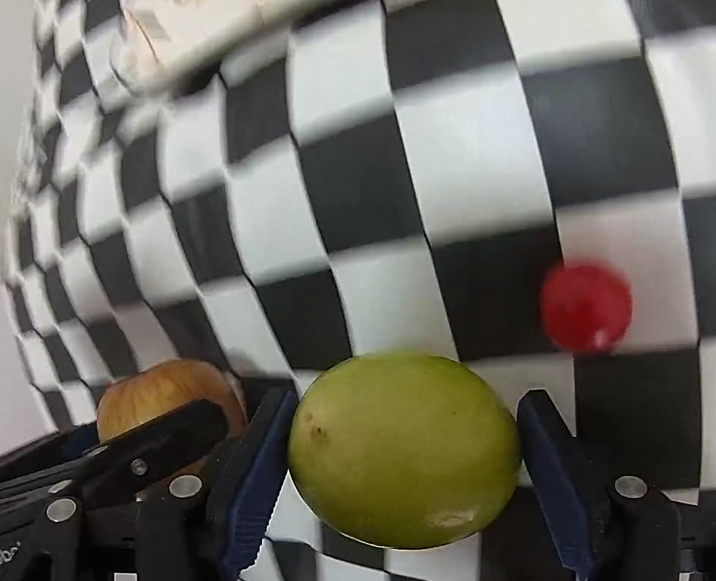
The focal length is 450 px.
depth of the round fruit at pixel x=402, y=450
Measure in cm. 9.5 centimeters
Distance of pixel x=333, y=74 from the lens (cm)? 13.9 centimeters
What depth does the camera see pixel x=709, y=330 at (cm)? 9.1 centimeters
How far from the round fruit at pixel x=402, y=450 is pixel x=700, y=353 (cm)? 8.2 centimeters
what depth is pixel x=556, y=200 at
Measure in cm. 11.0 centimeters
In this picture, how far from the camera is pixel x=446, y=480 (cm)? 9.3 centimeters
